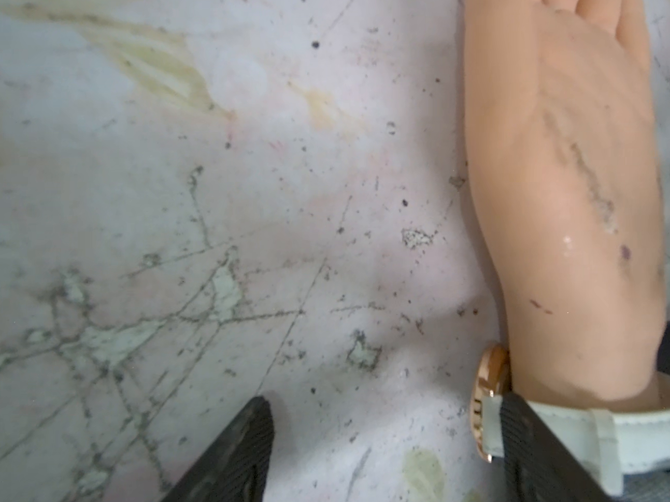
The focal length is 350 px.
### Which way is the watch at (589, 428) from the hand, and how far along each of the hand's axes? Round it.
6 centimetres to the right, 1 centimetre down and 0 centimetres forward

